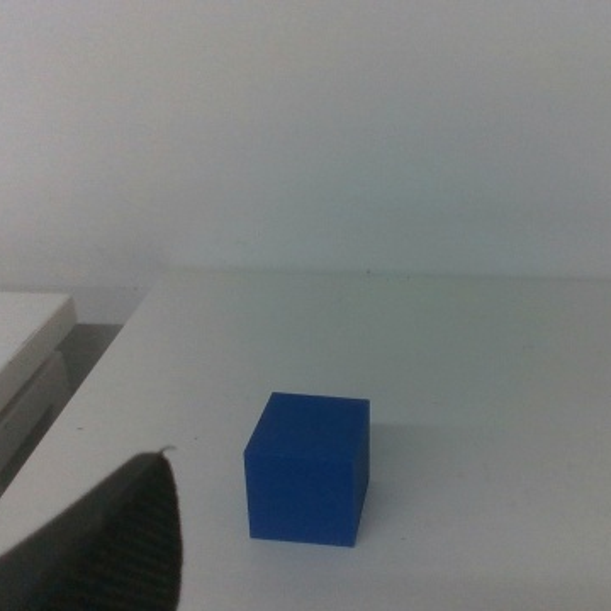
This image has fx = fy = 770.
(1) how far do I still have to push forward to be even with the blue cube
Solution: Around 7.6 inches.
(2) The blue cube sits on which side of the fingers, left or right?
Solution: Left.
